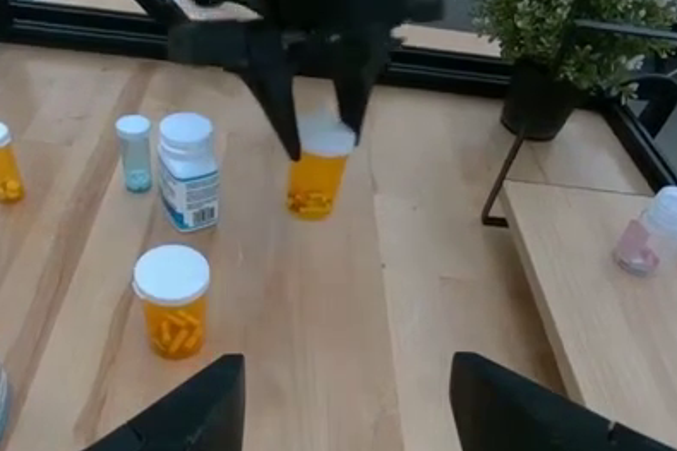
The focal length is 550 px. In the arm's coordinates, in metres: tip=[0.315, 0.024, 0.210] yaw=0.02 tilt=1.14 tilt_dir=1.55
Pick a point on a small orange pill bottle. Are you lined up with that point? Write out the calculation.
Small orange pill bottle: pixel (172, 282)
Where the gripper would land, going straight down: below the picture
Gap right in the picture: about -0.070 m
Gap up in the picture: about 0.163 m
Picture right, in the arm's axes = (cos(yaw), sin(yaw)) = (cos(0.02), sin(0.02)) = (1.000, 0.020)
Picture up, in the arm's axes = (-sin(yaw), cos(yaw)) = (-0.020, 1.000)
Move = gap right * picture right + gap up * picture up = -0.070 * (1.000, 0.020) + 0.163 * (-0.020, 1.000) = (-0.073, 0.162) m
New position = tip + move = (0.315, 0.024) + (-0.073, 0.162) = (0.242, 0.186) m
Length of the move = sqrt((-0.073)^2 + 0.162^2) = 0.178 m
Lined up (within 0.02 m)? 0.178 >= 0.02, so no
